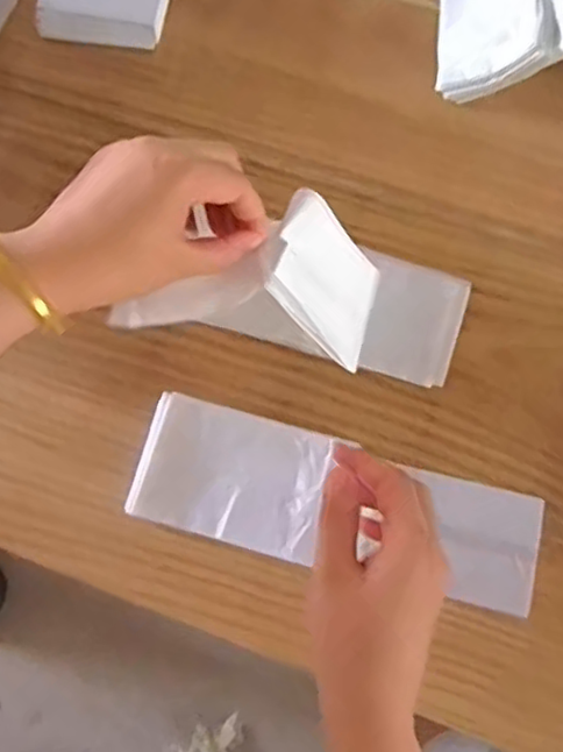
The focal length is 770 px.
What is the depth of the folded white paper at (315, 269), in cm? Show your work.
Edge pixels: (300, 188), (353, 372)
True size ~ 12.0 cm
Size in the image = sqrt((353 - 300)**2 + (372 - 188)**2) = 191 px
Distance from the camera = focal length * true size / size in the image = 770 * 12.0 / 191 = 48.4 cm
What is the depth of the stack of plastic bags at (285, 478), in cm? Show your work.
Edge pixels: (141, 451), (534, 564)
True size ~ 26.4 cm
Size in the image = sqrt((534 - 141)**2 + (564 - 451)**2) = 409 px
Distance from the camera = focal length * true size / size in the image = 770 * 26.4 / 409 = 49.7 cm
